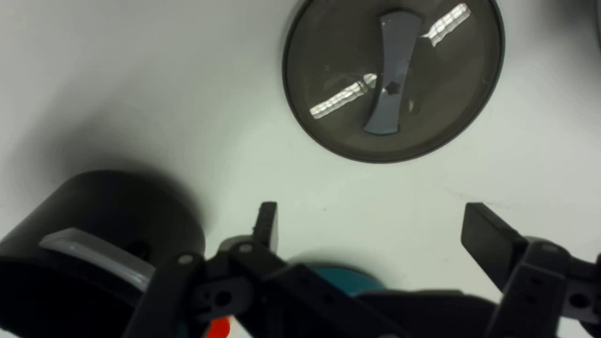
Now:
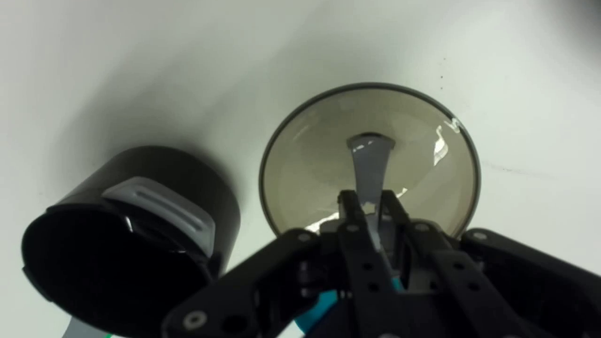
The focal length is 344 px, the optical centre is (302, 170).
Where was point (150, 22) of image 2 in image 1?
[90, 46]
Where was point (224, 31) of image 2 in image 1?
[172, 56]
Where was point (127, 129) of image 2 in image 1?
[81, 151]
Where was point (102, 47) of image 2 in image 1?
[42, 70]
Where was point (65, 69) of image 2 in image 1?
[7, 92]
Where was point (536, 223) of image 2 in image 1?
hidden
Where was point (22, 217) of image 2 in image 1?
out of view
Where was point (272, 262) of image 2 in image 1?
on the gripper
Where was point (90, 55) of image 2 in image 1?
[31, 78]
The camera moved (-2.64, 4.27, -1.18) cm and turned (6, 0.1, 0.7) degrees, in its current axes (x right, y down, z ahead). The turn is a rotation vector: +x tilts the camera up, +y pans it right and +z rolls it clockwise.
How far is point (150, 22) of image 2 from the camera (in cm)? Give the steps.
Match in image 1: (90, 46)
Lens distortion: small
Corrected for the turn = (90, 46) rotated by (-6, -0.1, -0.7) degrees = (94, 88)
Shift in y = 88 − 22 = 66 px
Pixels from centre = 88 − 170 = -82 px
Depth = (focal length × move down − pixels from centre × move ahead) ÷ shift = (344 × 4.27 − (-82) × (-1.18)) ÷ 66 = (1468.88 − 96.76) ÷ 66 = 1372.12 ÷ 66 = 20.8 cm
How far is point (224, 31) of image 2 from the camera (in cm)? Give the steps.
Match in image 1: (172, 56)
Lens distortion: small
Corrected for the turn = (172, 56) rotated by (-6, -0.1, -0.7) degrees = (174, 96)
Shift in y = 96 − 31 = 65 px
Pixels from centre = 96 − 170 = -74 px
Depth = (focal length × move down − pixels from centre × move ahead) ÷ shift = (344 × 4.27 − (-74) × (-1.18)) ÷ 65 = (1468.88 − 87.32) ÷ 65 = 1381.56 ÷ 65 = 21.3 cm
